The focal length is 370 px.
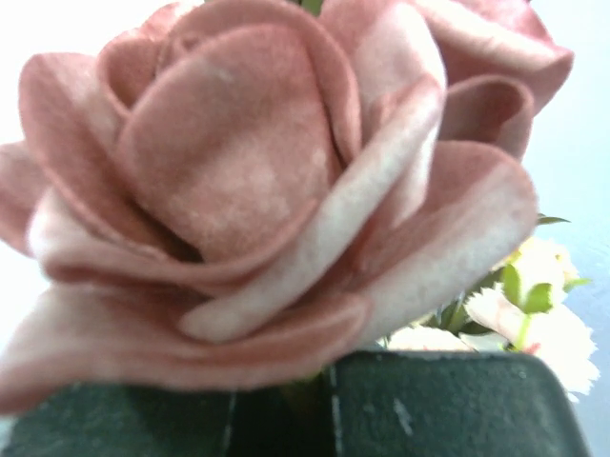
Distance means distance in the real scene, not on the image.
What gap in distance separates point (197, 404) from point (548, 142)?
1.676ft

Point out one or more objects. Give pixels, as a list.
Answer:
- big pink rose [267, 182]

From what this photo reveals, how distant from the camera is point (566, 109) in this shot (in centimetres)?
40.4

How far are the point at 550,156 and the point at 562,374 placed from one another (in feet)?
1.068

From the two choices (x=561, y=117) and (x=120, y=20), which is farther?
(x=561, y=117)

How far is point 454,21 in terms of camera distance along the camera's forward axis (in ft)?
0.227

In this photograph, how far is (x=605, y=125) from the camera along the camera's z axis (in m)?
0.371

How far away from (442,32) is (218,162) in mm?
48

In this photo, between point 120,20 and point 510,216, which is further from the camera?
point 120,20

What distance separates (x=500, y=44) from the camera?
0.069 meters

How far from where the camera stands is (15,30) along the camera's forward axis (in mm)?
324

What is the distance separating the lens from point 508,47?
0.069 m

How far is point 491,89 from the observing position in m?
0.071

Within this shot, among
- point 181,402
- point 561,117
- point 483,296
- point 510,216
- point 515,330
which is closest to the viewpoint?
point 181,402

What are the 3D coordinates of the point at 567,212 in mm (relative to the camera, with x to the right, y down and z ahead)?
(308, -19, 429)

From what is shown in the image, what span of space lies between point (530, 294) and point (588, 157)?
30.3 cm

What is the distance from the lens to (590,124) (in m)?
0.384

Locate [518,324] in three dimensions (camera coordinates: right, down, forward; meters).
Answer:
(0.121, 0.053, 0.207)
